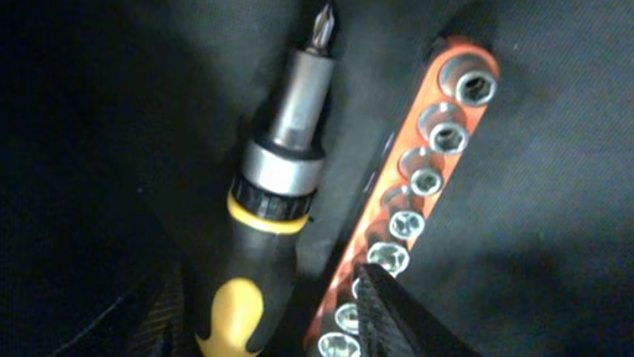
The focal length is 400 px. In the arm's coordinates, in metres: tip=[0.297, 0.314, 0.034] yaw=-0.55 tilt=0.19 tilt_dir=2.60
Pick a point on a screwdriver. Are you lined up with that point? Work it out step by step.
Screwdriver: pixel (273, 174)
Spot straight below the gripper: (280, 239)
Gap right in the picture ≈ -0.003 m
Gap up in the picture ≈ 0.020 m
Picture right, in the arm's axes = (cos(yaw), sin(yaw)) = (cos(-0.55), sin(-0.55)) = (0.853, -0.523)
Picture up, in the arm's axes = (-sin(yaw), cos(yaw)) = (0.523, 0.853)
Move = gap right * picture right + gap up * picture up = -0.003 * (0.853, -0.523) + 0.020 * (0.523, 0.853) = (0.008, 0.019) m
Target = tip + move = (0.297, 0.314) + (0.008, 0.019) = (0.305, 0.333) m
Length of the move = sqrt(0.008^2 + 0.019^2) = 0.021 m
Lined up (within 0.02 m)? 0.021 >= 0.02, so no
